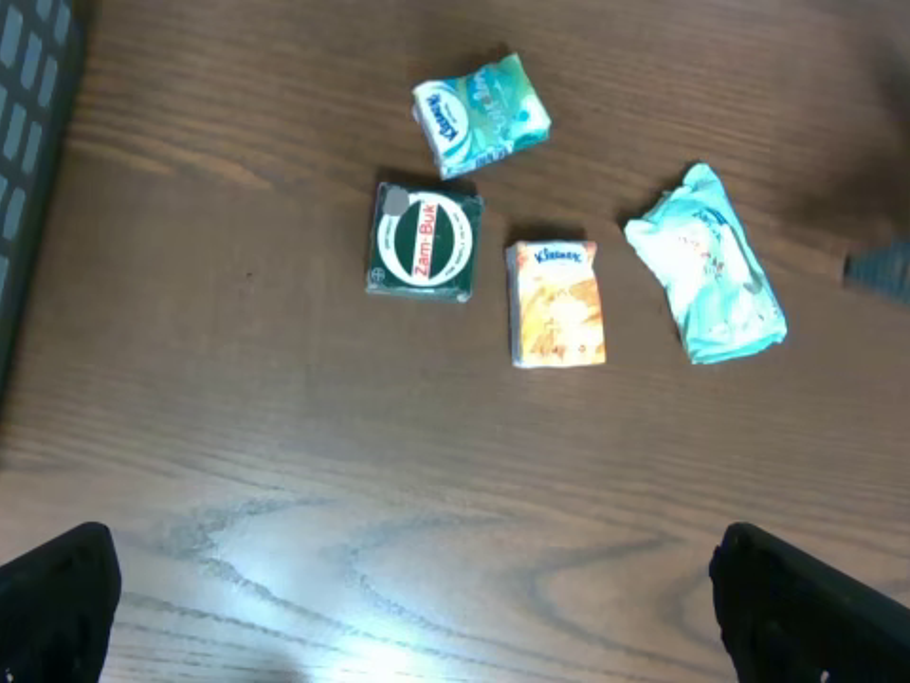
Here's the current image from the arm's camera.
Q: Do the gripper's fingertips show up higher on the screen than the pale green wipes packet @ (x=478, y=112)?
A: No
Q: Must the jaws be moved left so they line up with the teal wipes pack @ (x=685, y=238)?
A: No
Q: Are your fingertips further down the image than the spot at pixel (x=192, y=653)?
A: No
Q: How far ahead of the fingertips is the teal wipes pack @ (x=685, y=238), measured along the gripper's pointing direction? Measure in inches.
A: About 11.5 inches
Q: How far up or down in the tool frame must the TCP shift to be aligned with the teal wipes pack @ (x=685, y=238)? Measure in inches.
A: Down by 1.4 inches
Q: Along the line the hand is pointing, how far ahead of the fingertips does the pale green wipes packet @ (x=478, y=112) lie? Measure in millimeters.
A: About 309 millimeters
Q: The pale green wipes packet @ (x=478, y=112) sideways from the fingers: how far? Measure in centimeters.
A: Right by 3.9 centimeters
